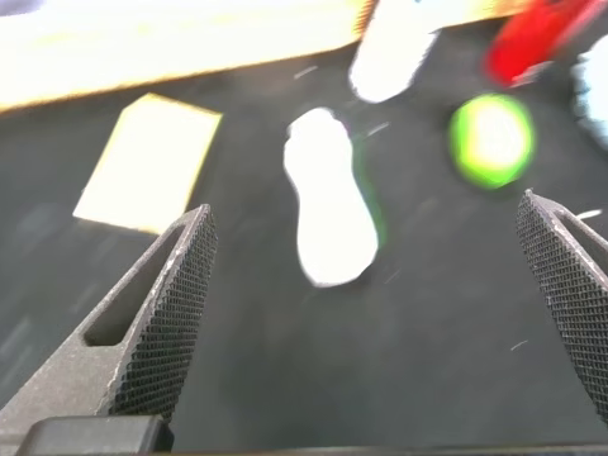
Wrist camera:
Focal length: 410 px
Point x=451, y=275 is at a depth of 342 mm.
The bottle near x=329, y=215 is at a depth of 306 mm.
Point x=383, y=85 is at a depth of 383 mm.
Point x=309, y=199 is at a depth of 312 mm.
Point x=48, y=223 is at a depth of 299 mm.
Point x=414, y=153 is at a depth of 387 mm.
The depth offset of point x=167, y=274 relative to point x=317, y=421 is -182 mm.
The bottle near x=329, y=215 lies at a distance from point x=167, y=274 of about 218 mm.
